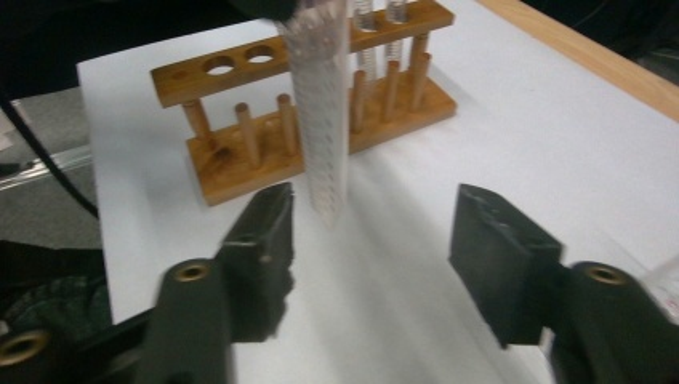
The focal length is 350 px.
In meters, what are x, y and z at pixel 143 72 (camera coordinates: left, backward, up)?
(0.215, -0.380, 0.131)

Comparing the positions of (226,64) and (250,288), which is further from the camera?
(226,64)

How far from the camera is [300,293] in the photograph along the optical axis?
0.230 metres

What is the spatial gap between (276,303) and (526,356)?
0.633 feet

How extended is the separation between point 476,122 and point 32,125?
1557 mm

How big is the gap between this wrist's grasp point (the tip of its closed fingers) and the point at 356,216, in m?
0.156

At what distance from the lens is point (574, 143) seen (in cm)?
31.6

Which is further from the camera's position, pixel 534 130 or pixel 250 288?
pixel 534 130

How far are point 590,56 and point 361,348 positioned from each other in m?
0.461

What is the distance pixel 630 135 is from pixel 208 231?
1.253ft

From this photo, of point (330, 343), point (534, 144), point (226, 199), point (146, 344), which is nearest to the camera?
point (146, 344)

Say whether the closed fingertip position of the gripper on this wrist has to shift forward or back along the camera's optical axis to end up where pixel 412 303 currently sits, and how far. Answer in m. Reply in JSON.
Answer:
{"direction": "forward", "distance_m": 0.115}

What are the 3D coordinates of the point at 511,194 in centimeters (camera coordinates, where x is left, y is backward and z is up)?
(-14.0, -28.1, -0.2)

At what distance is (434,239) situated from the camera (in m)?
0.256

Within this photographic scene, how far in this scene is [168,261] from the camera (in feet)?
0.800

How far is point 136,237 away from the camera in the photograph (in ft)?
0.836

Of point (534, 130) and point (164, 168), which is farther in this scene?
point (534, 130)

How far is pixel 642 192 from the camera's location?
0.281 meters

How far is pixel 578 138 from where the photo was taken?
32.0 centimetres

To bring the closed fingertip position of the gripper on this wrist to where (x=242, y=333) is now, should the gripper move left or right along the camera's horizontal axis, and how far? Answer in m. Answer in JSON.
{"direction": "left", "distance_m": 0.031}

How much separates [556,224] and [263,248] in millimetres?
264

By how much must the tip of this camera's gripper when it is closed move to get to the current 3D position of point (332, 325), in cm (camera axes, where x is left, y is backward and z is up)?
(1.3, -10.5, -7.7)

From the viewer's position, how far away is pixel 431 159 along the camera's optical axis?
11.98 inches

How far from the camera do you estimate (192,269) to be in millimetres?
70

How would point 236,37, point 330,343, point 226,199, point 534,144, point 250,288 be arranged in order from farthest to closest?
point 236,37, point 534,144, point 226,199, point 330,343, point 250,288

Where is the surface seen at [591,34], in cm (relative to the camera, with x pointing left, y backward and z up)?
(-92.6, -126.4, 57.6)

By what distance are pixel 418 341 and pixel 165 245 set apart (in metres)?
0.186
